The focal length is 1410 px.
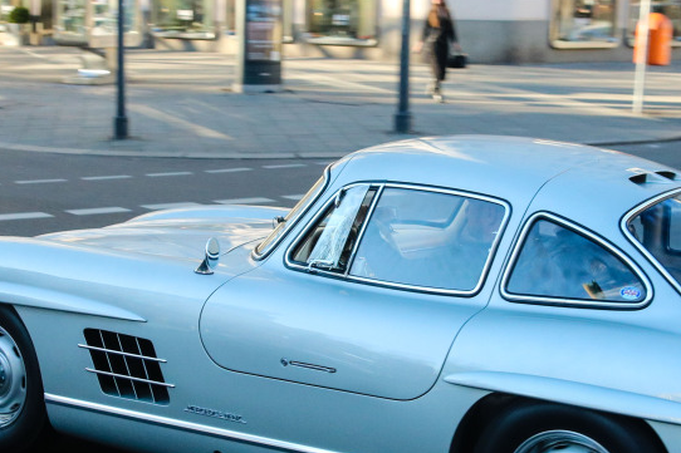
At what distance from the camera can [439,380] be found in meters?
4.46

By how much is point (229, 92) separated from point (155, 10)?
9.22 metres

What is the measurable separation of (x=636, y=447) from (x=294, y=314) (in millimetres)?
1288

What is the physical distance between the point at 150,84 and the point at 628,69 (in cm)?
969

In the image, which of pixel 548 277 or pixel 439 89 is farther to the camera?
pixel 439 89

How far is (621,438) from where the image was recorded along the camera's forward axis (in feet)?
13.5

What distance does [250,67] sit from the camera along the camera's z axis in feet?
78.3

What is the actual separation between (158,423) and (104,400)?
275 mm

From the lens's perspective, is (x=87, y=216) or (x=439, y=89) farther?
(x=439, y=89)

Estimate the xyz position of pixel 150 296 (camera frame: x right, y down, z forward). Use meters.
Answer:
(-0.69, 0.26, 5.14)

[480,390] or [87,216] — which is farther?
[87,216]

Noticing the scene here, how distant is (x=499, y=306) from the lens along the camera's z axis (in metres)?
4.57

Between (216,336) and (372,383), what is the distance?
66cm

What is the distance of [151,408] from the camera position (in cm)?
512

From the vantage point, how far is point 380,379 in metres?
4.56

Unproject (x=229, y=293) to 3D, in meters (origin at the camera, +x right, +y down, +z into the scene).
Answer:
(-0.39, 0.24, 5.00)

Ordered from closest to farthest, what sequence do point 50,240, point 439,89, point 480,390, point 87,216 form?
point 480,390 < point 50,240 < point 87,216 < point 439,89

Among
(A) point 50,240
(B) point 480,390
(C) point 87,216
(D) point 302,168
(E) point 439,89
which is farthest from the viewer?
(E) point 439,89

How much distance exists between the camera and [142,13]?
32.4m

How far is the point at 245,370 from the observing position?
15.9 ft

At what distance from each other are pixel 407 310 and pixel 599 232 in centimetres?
68

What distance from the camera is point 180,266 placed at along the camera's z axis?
5276 millimetres

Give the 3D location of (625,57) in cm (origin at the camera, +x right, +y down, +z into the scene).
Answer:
(601, -358, 2989)
